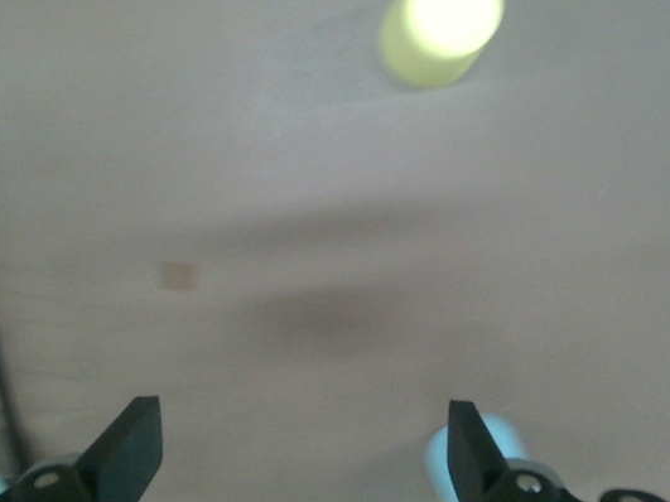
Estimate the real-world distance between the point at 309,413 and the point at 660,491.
326 millimetres
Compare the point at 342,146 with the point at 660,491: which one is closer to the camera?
the point at 342,146
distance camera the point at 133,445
130 millimetres
